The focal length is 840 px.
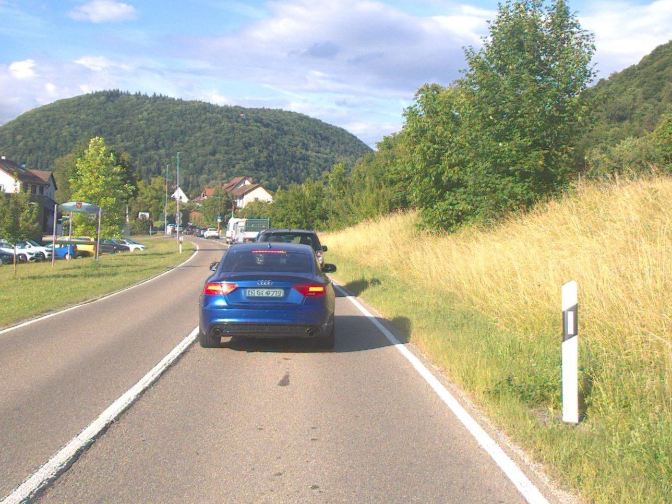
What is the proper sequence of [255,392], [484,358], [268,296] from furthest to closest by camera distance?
[268,296] > [484,358] > [255,392]

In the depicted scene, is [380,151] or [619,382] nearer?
[619,382]

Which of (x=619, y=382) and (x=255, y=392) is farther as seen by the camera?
(x=255, y=392)

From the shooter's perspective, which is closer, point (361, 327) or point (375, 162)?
point (361, 327)

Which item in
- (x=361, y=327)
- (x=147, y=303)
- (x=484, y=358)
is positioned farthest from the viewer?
(x=147, y=303)

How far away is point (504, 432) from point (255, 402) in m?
2.40

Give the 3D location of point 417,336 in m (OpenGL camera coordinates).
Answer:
(1.21, -1.19, -12.56)

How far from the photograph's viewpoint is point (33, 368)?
9.56 m

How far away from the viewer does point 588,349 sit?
868cm

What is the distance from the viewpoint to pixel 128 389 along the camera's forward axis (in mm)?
8362

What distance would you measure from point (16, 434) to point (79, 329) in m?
7.02

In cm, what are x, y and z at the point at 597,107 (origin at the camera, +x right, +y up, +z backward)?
(866, 455, -2764)

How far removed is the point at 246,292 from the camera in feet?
33.6

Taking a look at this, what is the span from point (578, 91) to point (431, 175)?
24.7 feet

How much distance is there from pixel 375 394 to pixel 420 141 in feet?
91.4

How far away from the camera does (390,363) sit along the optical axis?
10249 millimetres

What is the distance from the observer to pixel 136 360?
33.6 ft

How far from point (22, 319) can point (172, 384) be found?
722cm

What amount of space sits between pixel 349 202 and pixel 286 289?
53.4 meters

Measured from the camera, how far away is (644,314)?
9388mm

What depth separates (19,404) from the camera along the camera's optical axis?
751 cm

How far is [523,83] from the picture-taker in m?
26.5

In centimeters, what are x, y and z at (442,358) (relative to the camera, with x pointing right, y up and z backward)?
(129, -123, -1022)
